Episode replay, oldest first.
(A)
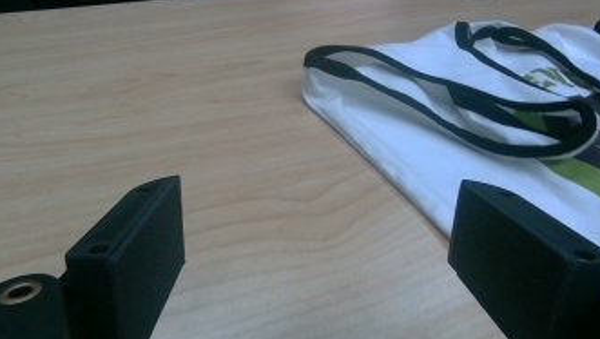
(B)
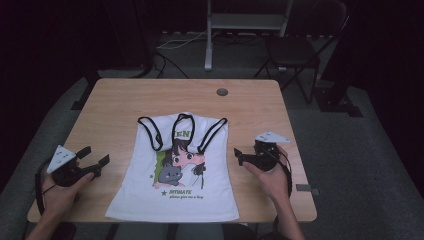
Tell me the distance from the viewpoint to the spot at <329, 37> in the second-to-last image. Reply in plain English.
From where the picture was taken, the spot at <329, 37> in the second-to-last image is about 36.3 cm away.
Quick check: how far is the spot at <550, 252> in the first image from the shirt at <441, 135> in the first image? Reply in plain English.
The distance of the spot at <550, 252> in the first image from the shirt at <441, 135> in the first image is about 17.2 cm.
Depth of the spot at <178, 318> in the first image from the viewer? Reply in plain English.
The depth of the spot at <178, 318> in the first image is 13.9 cm.
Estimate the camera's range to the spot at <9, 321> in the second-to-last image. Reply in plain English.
From the look of it, the spot at <9, 321> in the second-to-last image is 5.2 cm from the camera.
